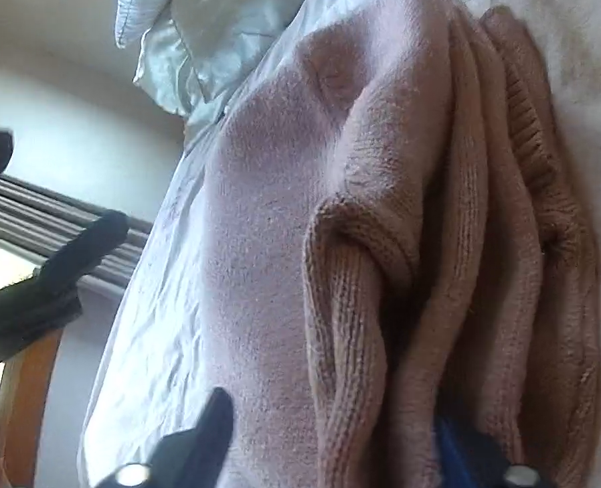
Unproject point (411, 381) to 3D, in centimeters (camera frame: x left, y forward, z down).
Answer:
(-3.0, 10.5, 3.7)

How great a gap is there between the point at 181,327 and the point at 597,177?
486 millimetres

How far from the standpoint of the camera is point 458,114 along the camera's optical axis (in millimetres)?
143

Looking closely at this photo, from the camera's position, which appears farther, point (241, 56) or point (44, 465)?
point (44, 465)

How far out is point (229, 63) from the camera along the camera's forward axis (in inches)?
34.96

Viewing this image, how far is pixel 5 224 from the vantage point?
1292 mm

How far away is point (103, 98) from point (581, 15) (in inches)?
91.91

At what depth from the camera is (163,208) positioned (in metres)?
1.027

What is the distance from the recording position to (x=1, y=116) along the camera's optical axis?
1.549 m

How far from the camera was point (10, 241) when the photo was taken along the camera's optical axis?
1283 millimetres

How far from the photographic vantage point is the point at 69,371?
135.8 centimetres

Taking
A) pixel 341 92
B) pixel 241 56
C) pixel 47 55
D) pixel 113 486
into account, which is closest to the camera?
pixel 113 486

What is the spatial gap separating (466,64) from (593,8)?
0.076 meters

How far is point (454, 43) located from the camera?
0.534 feet

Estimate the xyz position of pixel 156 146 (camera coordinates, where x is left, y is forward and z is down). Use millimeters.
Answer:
(769, 2070, -533)

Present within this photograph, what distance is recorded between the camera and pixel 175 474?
0.072 m

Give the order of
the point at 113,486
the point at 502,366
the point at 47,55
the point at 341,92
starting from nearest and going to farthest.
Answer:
the point at 113,486
the point at 502,366
the point at 341,92
the point at 47,55

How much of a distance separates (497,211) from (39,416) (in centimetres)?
165.2

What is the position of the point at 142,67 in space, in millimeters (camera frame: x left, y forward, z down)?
(496, 1134, -563)

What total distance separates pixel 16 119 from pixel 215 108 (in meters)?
1.354

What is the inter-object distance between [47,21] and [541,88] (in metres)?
2.462

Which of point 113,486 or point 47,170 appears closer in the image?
point 113,486

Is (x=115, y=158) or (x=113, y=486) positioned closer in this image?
(x=113, y=486)
